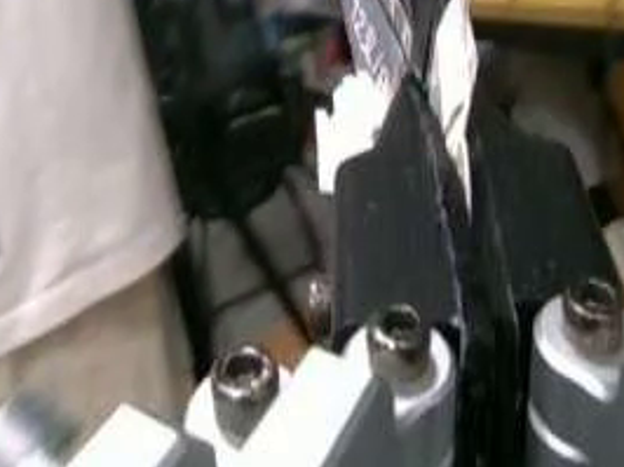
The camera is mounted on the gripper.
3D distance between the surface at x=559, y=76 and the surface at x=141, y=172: 50.9 inches
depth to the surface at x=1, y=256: 27.1 inches
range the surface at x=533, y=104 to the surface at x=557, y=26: 17.6 inches
